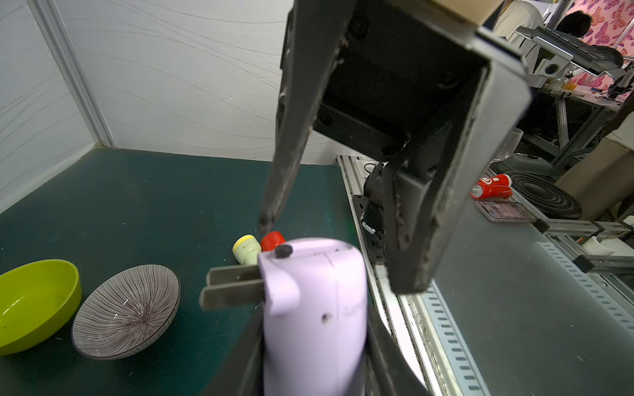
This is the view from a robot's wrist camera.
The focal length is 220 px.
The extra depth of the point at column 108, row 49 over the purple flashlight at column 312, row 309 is 49 cm.
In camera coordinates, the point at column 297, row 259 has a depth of 7 cm.
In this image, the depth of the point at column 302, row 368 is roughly 7 cm.
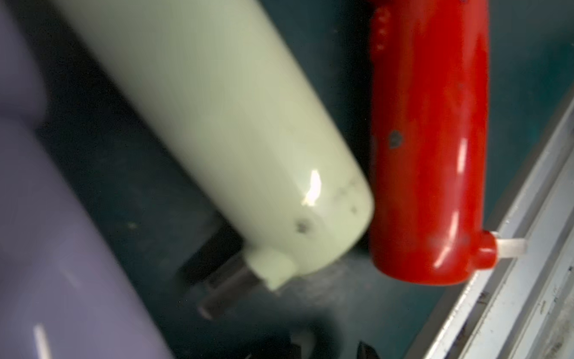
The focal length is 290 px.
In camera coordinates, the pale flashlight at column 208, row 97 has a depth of 6 cm.
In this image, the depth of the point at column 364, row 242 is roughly 11 cm.
